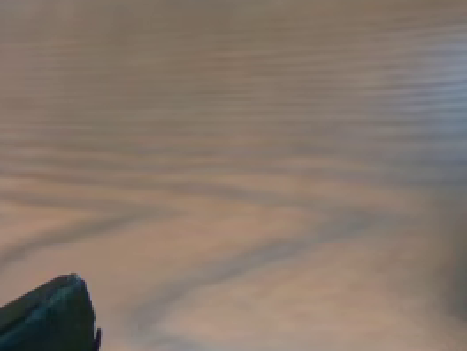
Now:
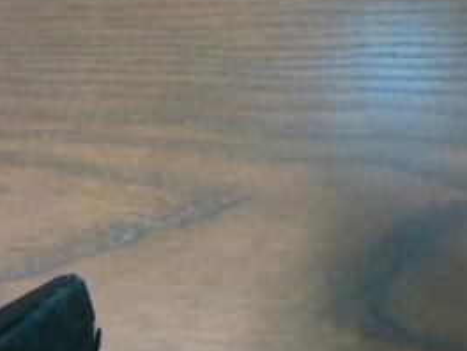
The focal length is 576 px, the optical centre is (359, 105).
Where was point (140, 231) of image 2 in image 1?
[295, 245]
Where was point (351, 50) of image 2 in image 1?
[457, 86]
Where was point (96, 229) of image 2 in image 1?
[259, 244]
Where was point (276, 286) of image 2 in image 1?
[410, 289]
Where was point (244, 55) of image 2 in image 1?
[366, 95]
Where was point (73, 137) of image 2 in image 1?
[232, 169]
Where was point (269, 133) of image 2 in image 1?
[393, 161]
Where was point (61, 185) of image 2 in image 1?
[227, 209]
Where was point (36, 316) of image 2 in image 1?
on the gripper
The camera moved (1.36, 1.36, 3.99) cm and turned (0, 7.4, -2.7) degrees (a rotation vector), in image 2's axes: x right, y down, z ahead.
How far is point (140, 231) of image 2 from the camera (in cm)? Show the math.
Match in image 1: (295, 245)
Lens distortion: small
Without the rotation = (295, 245) rotated by (0, -7.4, 2.7) degrees = (211, 243)
Parallax in x = 211 - 140 = 71 px
Pixels from centre = 211 - 359 = -148 px
Depth = (focal length × move right - pixels from centre × move ahead) / parallax = (576 × 1.36 - (-148) × 3.99) / 71 = (783.36 - (-590.52)) / 71 = 1373.88 / 71 = 19.4 cm
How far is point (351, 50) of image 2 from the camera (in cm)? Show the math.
Match in image 1: (457, 86)
Lens distortion: small
Without the rotation = (457, 86) rotated by (0, -7.4, 2.7) degrees = (382, 89)
Parallax in y = 89 - 50 = 39 px
Pixels from centre = 89 - 105 = -16 px
Depth = (focal length × move down - pixels from centre × move ahead) / parallax = (576 × 1.36 - (-16) × 3.99) / 39 = (783.36 - (-63.84)) / 39 = 847.2 / 39 = 21.7 cm
